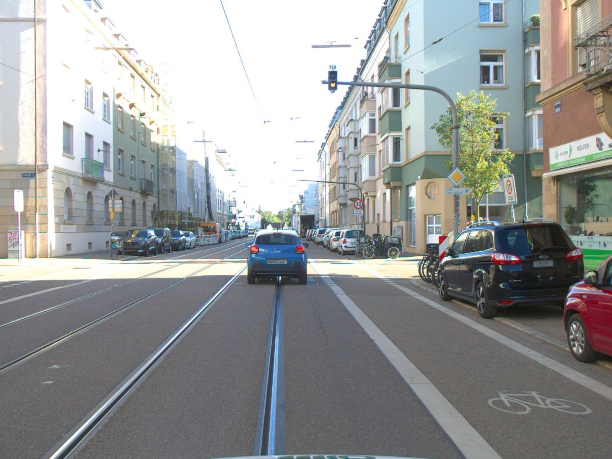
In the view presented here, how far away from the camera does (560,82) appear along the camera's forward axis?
1707 cm

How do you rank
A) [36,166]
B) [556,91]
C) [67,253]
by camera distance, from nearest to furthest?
[556,91] → [36,166] → [67,253]

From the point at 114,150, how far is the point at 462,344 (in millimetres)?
40614

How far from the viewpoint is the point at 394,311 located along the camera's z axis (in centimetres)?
1187

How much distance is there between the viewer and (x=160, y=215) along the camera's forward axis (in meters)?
60.6

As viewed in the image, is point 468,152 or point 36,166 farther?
point 36,166

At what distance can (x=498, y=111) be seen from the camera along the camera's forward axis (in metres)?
33.3

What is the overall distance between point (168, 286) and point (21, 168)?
19422 millimetres

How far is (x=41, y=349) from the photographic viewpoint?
8.22 m

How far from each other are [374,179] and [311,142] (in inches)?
276

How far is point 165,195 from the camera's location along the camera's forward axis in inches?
2559

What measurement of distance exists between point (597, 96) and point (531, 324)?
5.56 meters

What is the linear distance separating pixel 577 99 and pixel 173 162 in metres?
49.2

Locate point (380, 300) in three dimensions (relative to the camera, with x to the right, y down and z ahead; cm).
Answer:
(165, 150, 1377)

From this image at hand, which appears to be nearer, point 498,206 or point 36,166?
point 36,166

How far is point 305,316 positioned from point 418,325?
1.98 meters

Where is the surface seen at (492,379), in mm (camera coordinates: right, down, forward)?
(1964, 1505, 6539)

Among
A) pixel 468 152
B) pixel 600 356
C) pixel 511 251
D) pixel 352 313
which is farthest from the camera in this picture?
pixel 468 152

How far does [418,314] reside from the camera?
11543 millimetres

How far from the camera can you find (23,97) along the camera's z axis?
3235 cm

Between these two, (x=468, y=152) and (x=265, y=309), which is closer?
(x=265, y=309)

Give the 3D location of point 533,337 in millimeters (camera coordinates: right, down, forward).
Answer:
(3389, 1543, 9289)

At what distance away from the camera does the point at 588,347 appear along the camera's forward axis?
24.9ft
